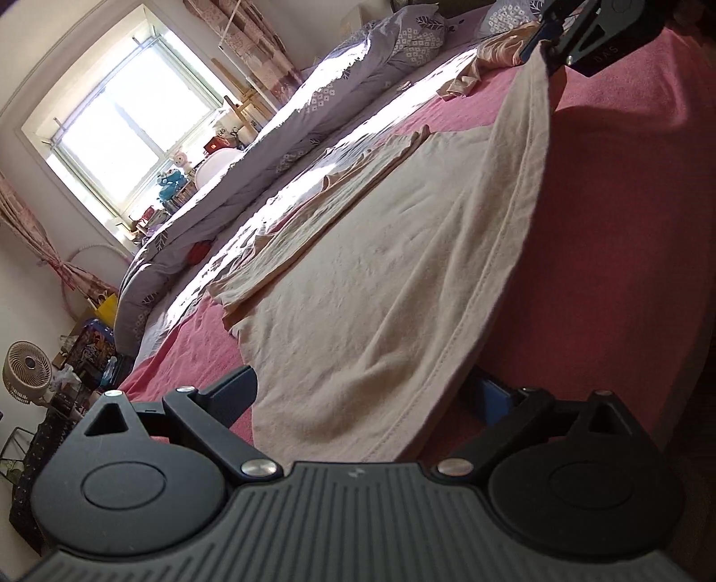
Q1. hey which is further back, the surface at (486, 455) or the surface at (384, 47)
A1. the surface at (384, 47)

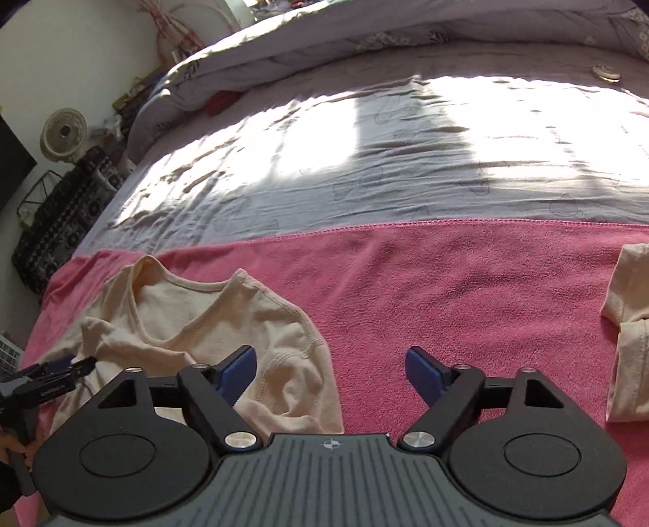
Q2. hey which is further back, the surface at (113, 324) or the surface at (124, 264)
A2. the surface at (124, 264)

